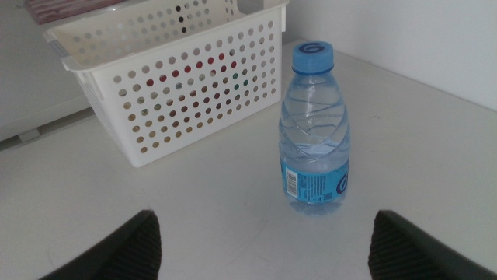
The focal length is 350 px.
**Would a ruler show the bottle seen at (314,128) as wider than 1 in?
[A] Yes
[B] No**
[A] Yes

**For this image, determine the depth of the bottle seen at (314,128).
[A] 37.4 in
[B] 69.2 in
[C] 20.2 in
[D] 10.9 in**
[D] 10.9 in

